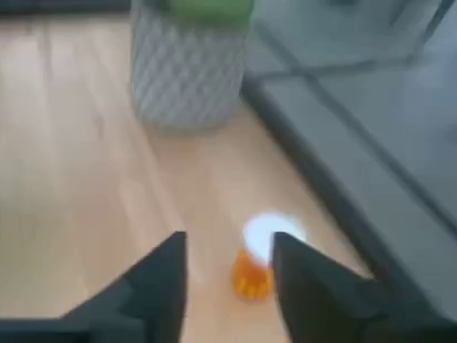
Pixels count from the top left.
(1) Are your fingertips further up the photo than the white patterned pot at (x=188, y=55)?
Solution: No
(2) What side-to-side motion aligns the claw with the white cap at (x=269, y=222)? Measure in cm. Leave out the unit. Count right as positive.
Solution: 4.6
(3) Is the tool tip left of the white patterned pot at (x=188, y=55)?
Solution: No
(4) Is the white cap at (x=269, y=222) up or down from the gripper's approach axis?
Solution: down
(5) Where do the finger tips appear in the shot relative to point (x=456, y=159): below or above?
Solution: Below
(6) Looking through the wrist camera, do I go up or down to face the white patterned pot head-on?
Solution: up
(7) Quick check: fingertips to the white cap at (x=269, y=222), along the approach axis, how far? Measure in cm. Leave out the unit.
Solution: 14.9
